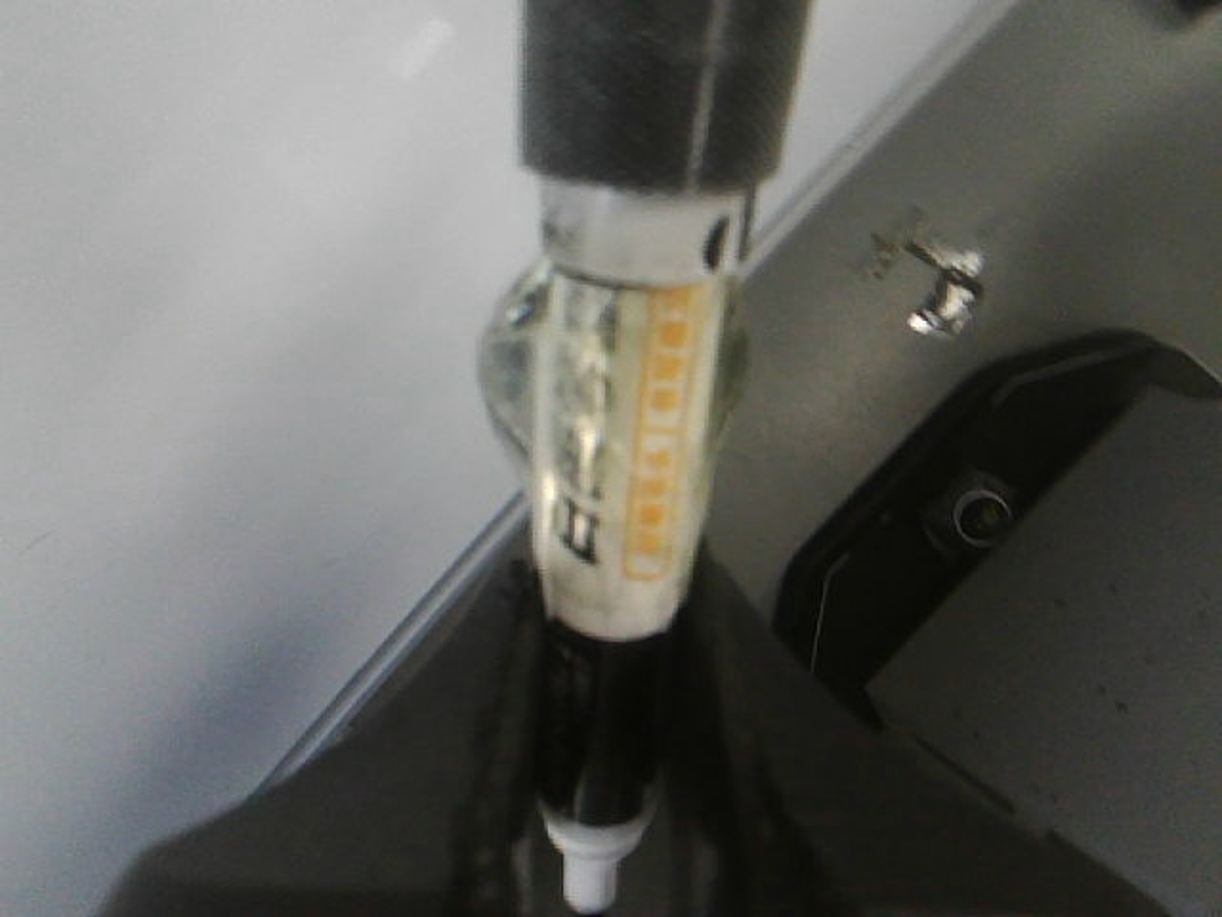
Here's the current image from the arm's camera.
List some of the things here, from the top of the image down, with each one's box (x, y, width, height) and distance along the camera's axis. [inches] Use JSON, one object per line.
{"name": "black plastic part", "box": [521, 0, 289, 191], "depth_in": 3.0}
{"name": "small silver metal piece", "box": [905, 239, 78, 101], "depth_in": 40.8}
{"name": "black plastic part", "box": [773, 331, 449, 393], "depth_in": 36.3}
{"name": "black plastic part", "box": [537, 621, 133, 204], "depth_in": 4.2}

